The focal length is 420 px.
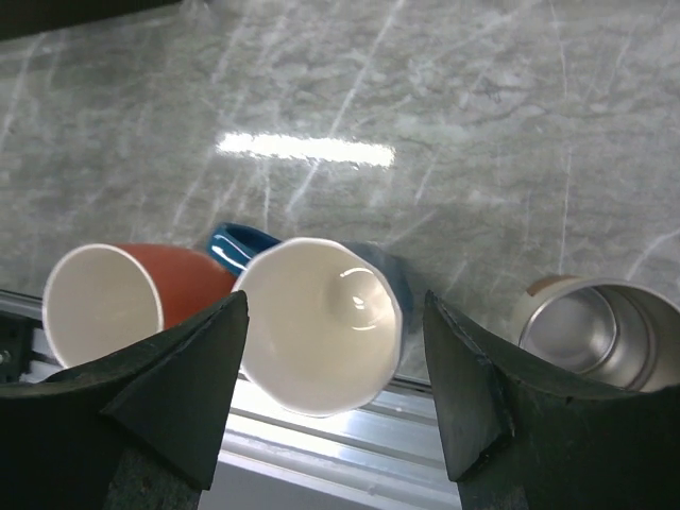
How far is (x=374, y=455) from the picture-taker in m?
0.300

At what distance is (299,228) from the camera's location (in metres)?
0.309

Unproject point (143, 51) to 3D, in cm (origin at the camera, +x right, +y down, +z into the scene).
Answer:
(-16.6, -16.4, 33.7)

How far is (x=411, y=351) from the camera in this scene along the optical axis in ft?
0.960

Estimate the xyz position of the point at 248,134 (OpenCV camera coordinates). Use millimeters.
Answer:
(-76, -90, 317)

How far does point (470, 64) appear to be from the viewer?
0.276 m

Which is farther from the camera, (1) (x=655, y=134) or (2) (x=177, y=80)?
(2) (x=177, y=80)

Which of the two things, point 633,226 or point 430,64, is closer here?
point 633,226

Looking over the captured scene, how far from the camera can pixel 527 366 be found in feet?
0.274

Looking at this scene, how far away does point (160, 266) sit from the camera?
0.237 meters

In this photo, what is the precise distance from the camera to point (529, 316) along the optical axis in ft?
0.660

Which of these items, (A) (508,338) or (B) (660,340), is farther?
(A) (508,338)

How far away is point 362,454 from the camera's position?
302 millimetres

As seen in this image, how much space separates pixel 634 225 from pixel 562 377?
0.755 feet

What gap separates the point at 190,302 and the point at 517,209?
0.213 meters

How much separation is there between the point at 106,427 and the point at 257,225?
258 millimetres

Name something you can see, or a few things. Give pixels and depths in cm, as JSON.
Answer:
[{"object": "metal cup", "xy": [595, 335], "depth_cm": 26.3}]

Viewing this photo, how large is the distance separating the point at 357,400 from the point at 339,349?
0.078m
